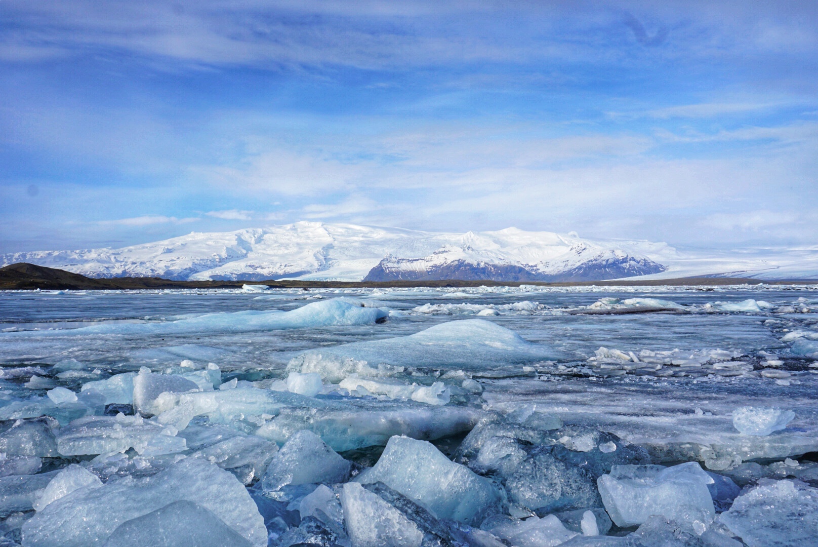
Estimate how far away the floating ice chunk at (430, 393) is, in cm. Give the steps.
Endpoints: (411, 394), (449, 396)
True span ≈ 25.6 cm
Apparent span = √((449 - 411)² + (396 - 394)²) = 38 px
Focal length ≈ 470 px
Distance = focal length · true span / apparent span = 470 · 25.6 / 38 = 316.6 cm
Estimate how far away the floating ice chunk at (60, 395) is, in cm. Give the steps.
Endpoints: (48, 396), (75, 393)
True span ≈ 17.3 cm
Apparent span = √((75 - 48)² + (396 - 393)²) = 27 px
Distance = focal length · true span / apparent span = 470 · 17.3 / 27 = 301.1 cm
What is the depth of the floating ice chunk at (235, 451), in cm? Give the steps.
Endpoints: (187, 427), (267, 468)
True span ≈ 39.1 cm
Apparent span = √((267 - 187)² + (468 - 427)²) = 90 px
Distance = focal length · true span / apparent span = 470 · 39.1 / 90 = 204.2 cm
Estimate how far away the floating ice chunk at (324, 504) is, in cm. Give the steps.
Endpoints: (298, 509), (342, 509)
True span ≈ 14.9 cm
Apparent span = 342 - 298 = 44 px
Distance = focal length · true span / apparent span = 470 · 14.9 / 44 = 159.2 cm
